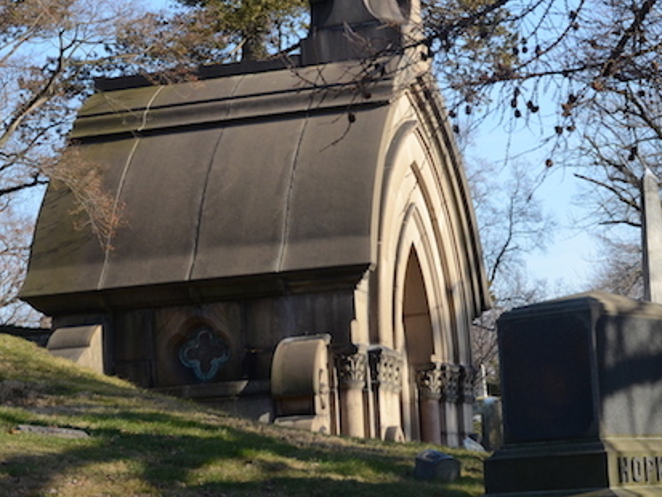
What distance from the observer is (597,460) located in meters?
9.87

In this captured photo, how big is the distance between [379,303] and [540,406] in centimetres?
866

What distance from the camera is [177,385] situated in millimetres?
18559

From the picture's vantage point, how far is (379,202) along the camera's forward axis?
1845 cm

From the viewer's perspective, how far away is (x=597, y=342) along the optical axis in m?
10.1

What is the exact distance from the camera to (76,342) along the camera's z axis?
1846cm

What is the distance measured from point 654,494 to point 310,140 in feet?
34.1

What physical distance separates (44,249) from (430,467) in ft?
29.9

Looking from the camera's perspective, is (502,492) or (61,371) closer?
(502,492)

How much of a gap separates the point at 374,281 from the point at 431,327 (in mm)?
4068

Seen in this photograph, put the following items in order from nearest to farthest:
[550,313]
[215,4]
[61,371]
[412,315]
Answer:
1. [550,313]
2. [61,371]
3. [412,315]
4. [215,4]

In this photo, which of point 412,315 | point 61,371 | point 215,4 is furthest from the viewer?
point 215,4

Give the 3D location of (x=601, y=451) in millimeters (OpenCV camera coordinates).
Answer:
(1865, 1396, 9857)

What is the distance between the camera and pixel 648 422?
1048 cm

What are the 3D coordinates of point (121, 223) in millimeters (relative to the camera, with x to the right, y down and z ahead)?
(-2815, -337, 19330)

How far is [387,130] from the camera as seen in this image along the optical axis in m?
19.3

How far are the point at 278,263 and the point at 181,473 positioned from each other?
6.91m

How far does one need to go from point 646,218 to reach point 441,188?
8.08m

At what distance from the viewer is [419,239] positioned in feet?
72.5

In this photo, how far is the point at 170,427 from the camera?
13086 mm

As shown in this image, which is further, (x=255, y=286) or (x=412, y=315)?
(x=412, y=315)

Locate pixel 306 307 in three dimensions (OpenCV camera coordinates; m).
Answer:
(-0.30, 0.74, 18.17)

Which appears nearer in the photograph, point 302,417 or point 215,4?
point 302,417
